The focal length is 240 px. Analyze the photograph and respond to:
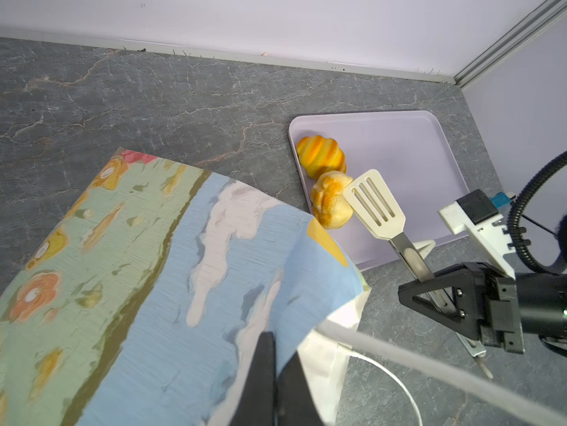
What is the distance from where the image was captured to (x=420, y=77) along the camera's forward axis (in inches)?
24.37

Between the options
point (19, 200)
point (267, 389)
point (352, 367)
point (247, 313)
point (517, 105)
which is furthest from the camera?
point (517, 105)

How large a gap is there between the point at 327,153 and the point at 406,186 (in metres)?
0.204

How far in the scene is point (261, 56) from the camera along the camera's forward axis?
0.458 m

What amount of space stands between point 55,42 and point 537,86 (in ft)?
3.070

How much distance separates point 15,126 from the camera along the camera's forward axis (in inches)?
11.37

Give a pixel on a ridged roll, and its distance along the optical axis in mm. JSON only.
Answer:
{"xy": [320, 154], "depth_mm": 384}

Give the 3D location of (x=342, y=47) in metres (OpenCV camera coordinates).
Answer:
(0.123, -0.324, 0.506)

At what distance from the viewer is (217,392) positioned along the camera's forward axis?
0.130 meters

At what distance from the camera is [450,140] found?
0.585 metres

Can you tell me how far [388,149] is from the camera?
1.627 ft

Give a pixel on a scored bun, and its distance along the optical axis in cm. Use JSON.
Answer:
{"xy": [329, 204], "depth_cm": 36.5}

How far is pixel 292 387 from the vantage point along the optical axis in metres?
0.065

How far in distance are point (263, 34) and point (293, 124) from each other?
171mm

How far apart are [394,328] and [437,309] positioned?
0.404ft

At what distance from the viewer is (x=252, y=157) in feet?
1.288

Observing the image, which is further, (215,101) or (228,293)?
(215,101)

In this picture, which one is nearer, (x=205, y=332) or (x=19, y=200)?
(x=205, y=332)

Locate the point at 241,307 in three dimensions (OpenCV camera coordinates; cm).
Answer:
(-2.7, 5.6, 15.2)
